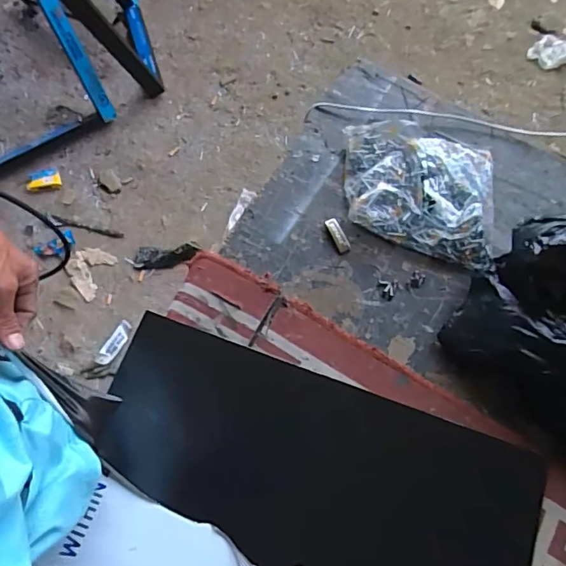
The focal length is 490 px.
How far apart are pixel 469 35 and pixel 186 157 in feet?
3.502

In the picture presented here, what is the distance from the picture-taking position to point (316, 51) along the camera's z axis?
1675 millimetres

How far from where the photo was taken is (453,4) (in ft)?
5.730

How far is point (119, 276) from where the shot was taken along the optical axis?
4.432ft

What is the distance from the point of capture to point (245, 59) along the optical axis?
63.68 inches

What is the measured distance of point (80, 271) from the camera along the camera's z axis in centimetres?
133.2

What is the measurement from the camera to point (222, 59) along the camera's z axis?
163.8 centimetres

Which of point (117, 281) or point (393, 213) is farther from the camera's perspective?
point (117, 281)

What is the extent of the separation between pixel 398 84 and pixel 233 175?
0.849m

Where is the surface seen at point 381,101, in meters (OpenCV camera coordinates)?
(0.133, -0.243, 0.662)

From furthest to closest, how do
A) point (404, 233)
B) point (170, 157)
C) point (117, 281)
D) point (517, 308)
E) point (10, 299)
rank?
point (170, 157)
point (117, 281)
point (404, 233)
point (517, 308)
point (10, 299)

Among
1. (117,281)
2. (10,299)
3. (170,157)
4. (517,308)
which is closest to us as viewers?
(10,299)

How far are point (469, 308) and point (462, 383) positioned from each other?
8.3cm

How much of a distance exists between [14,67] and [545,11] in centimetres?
181.2

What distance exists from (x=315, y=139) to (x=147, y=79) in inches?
43.56

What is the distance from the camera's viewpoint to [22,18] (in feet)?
5.384

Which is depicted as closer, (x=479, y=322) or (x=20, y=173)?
(x=479, y=322)

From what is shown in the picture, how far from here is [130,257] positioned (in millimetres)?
1363

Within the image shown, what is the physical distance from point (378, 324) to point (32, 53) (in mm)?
1589

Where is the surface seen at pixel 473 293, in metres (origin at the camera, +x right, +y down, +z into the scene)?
(0.211, 0.012, 0.546)

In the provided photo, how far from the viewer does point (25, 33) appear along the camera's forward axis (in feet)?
5.324

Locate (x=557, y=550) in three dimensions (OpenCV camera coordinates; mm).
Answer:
(268, 262, 483)

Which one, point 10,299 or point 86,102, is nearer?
point 10,299
